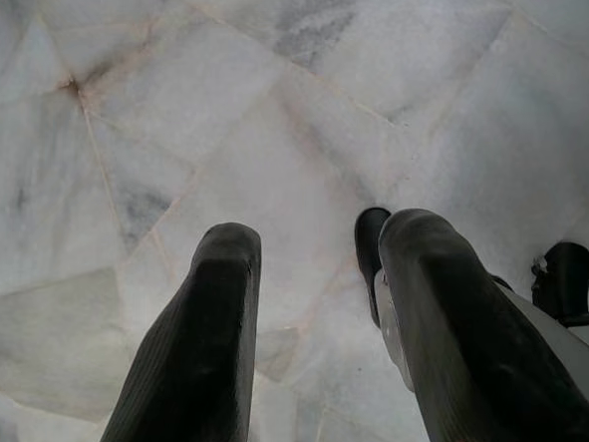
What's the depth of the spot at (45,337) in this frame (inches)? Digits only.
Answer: 27.9
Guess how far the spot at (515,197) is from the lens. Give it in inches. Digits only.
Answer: 24.1
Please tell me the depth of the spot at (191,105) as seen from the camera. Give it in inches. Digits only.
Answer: 25.9
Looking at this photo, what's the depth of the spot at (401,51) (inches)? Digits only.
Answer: 24.4
